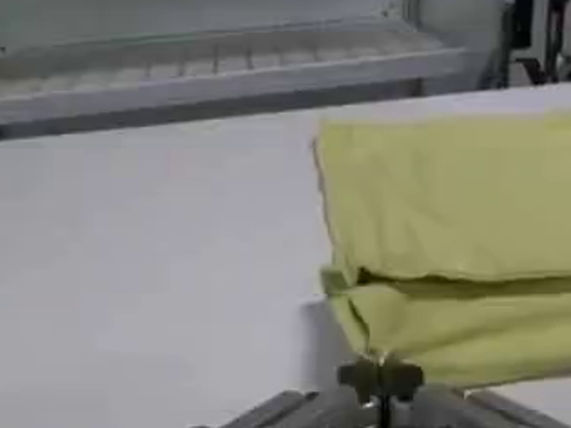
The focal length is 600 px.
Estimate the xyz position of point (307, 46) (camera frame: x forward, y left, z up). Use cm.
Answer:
(113.4, -4.4, 31.5)

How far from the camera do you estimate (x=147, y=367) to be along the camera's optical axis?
0.249 m

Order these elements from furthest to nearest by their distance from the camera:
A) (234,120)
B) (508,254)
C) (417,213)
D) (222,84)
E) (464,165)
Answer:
(222,84) > (234,120) > (464,165) > (417,213) > (508,254)

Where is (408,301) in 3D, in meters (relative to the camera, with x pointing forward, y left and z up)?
(0.266, -0.056, -0.040)

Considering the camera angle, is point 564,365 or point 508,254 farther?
point 508,254

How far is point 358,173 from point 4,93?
79.9cm

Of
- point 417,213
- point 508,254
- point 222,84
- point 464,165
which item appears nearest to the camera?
point 508,254

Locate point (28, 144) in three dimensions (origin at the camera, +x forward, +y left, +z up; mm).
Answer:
(528, 215, 59)

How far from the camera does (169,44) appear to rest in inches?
47.76

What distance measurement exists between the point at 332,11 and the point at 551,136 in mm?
936

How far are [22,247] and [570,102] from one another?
0.445 meters

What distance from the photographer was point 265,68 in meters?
1.029

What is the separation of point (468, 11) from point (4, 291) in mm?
884

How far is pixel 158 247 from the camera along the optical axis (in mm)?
344

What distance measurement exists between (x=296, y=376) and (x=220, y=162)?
247 mm

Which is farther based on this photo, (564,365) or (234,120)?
(234,120)

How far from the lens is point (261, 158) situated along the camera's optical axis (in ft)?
1.483

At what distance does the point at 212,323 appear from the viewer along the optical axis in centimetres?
27.2

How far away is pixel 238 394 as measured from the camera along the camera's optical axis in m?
0.228

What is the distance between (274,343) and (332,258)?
68mm

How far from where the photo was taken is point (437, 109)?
1.715 ft

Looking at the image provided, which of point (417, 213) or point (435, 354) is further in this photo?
point (417, 213)

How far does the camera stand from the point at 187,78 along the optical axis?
96.1cm
